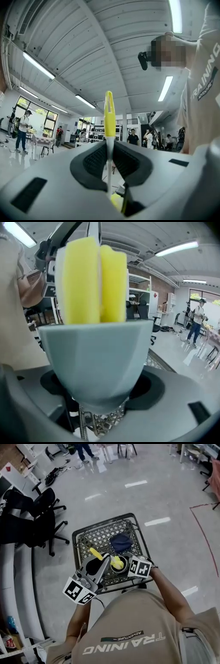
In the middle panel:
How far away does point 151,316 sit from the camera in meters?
2.380

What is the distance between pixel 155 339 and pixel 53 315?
3516 mm

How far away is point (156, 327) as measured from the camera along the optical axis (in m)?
1.640

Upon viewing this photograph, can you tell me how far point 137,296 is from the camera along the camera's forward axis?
2.506m

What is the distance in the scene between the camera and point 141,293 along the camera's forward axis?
2.306 m

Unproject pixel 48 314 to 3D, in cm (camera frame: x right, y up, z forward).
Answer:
(-210.4, 58.9, 161.7)

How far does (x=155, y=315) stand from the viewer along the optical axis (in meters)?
2.471

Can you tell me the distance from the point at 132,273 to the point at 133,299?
1313mm

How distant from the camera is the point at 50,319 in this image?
5.600 ft

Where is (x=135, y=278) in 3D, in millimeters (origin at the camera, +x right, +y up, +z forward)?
(907, 1758, 1742)

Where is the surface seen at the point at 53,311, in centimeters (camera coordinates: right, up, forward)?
(-138.4, 50.1, 121.6)

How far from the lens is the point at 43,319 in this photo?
1.503 meters

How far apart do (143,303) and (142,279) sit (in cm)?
97.8

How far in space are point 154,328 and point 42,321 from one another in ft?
11.440

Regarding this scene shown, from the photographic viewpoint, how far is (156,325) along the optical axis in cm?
175.7

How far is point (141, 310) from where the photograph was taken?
5.732 ft
